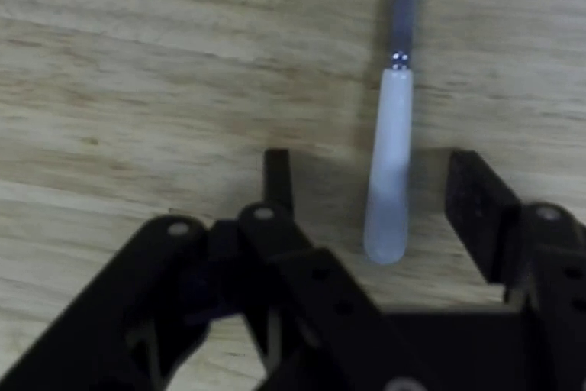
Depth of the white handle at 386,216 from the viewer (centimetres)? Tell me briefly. The z-distance from the camera to the white handle at 386,216 is 16.6 centimetres.
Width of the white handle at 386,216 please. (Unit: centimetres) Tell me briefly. A gripper closing on the white handle at 386,216 needs an opening of about 1.1 centimetres.
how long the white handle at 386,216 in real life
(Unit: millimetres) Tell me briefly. From one end to the other, the white handle at 386,216 is roughly 59 millimetres.
